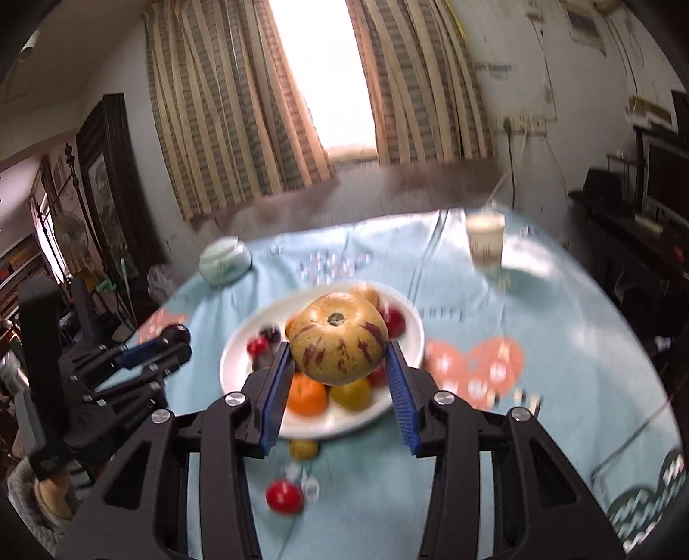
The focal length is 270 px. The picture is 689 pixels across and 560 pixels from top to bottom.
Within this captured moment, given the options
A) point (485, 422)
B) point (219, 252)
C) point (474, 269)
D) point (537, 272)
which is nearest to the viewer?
point (485, 422)

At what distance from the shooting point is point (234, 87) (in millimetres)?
840

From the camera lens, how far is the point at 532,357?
9.01 inches

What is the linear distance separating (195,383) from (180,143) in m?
1.262

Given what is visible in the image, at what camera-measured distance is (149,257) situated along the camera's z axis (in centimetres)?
139.5

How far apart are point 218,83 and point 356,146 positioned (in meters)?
0.713

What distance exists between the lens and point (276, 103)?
0.856 m

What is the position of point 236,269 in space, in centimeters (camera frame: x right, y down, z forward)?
(-25.0, -2.9, 59.7)

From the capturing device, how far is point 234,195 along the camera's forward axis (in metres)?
1.185

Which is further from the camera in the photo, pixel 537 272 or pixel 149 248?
pixel 149 248

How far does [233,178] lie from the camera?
114.1 cm

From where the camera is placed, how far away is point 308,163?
1010 millimetres

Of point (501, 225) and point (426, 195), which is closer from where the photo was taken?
point (501, 225)

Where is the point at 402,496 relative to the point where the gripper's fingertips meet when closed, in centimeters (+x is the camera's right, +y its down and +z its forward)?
(4.9, 14.0, 3.2)

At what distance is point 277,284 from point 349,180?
0.727 meters

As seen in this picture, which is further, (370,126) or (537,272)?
(370,126)

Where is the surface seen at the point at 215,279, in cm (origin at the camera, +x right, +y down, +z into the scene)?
(-30.0, -0.5, 58.3)

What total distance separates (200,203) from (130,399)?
4.186 feet

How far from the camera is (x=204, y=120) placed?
99.2cm

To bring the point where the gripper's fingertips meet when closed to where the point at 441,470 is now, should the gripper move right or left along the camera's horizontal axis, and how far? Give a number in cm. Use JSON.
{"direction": "right", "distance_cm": 2.4}

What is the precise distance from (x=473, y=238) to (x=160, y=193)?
1665 mm

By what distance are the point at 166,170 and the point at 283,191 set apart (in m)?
0.852

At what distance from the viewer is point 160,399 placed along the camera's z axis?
0.413ft

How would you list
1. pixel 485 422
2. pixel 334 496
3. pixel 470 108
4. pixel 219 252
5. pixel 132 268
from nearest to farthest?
pixel 485 422
pixel 334 496
pixel 219 252
pixel 470 108
pixel 132 268

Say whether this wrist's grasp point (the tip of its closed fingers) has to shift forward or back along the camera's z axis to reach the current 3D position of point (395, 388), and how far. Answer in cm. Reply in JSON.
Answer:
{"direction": "back", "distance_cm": 3.2}

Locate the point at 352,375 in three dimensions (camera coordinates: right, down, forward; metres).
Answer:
(0.005, 0.041, 0.110)

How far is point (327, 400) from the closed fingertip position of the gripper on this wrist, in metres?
0.164
